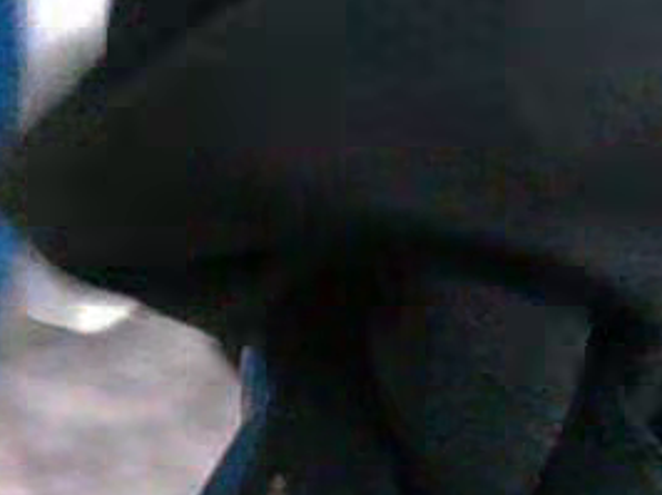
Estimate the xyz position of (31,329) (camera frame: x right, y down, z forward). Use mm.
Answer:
(-298, 83, 997)

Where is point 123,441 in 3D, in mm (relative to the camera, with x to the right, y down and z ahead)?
(-193, 181, 925)

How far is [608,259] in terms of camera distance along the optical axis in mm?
65

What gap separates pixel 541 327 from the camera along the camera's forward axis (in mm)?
64

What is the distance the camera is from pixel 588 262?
65mm

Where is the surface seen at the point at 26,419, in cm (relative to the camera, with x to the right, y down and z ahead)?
(-28.3, 16.0, 92.8)

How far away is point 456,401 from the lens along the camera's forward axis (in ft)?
0.21

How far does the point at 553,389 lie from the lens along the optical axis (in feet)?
0.20

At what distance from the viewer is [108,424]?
3.068ft

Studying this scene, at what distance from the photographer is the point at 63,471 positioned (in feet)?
2.95

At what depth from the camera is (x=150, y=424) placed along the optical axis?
942 millimetres

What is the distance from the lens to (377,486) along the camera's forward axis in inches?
2.43
